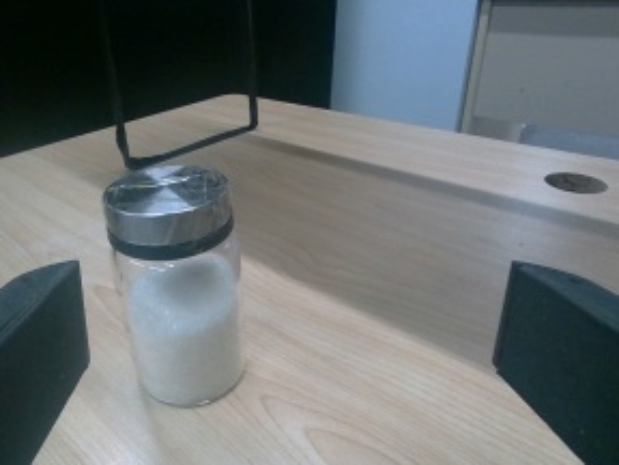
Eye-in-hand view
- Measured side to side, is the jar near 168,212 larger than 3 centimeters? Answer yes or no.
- Yes
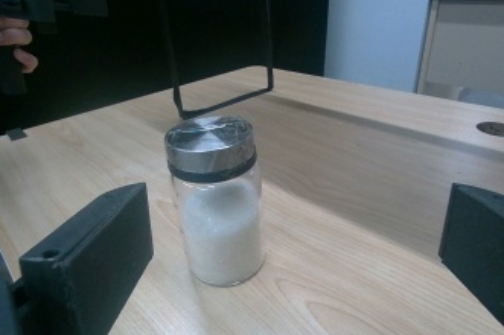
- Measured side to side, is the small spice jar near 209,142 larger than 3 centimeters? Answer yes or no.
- Yes
